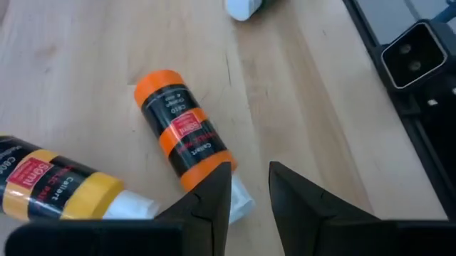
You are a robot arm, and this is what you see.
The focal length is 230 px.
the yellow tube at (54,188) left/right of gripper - left
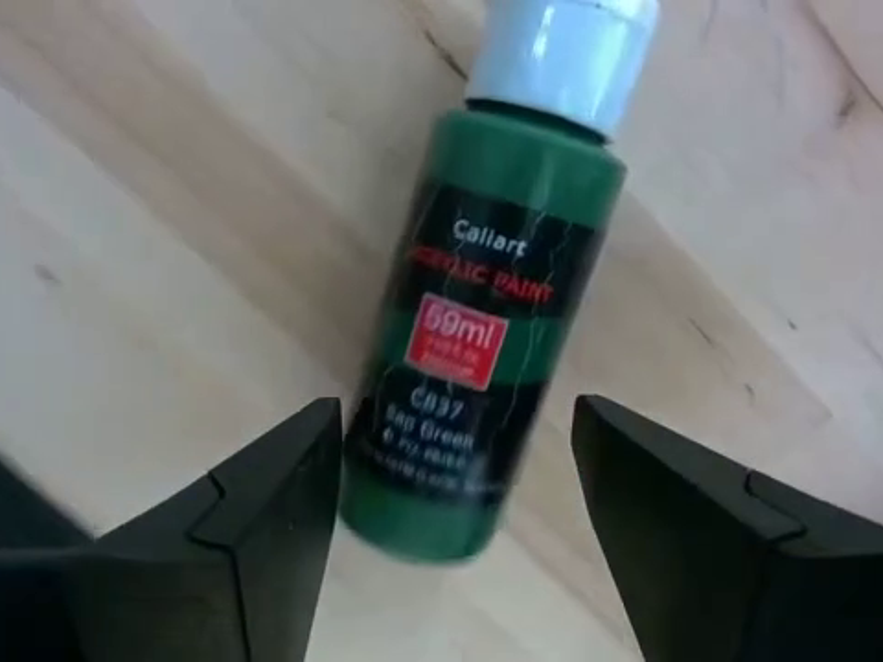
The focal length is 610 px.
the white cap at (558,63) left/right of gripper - right
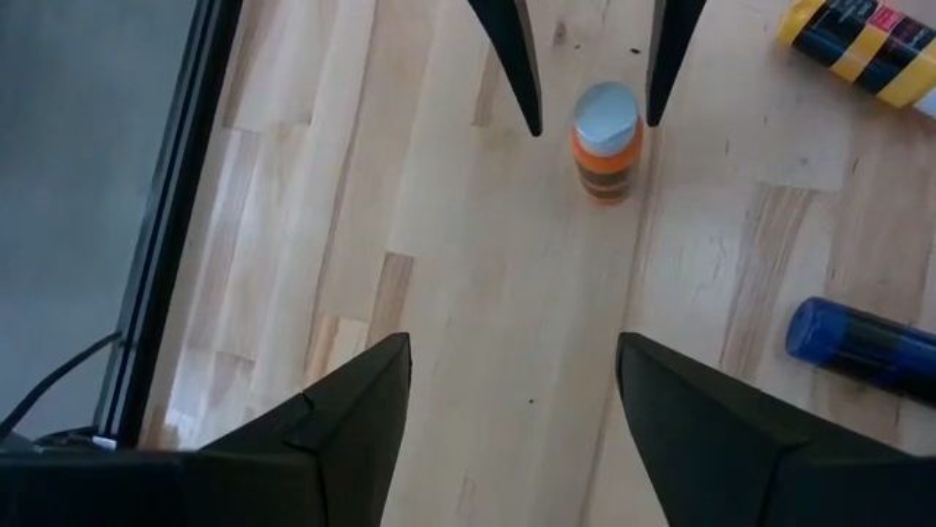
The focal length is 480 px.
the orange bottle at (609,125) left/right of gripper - right
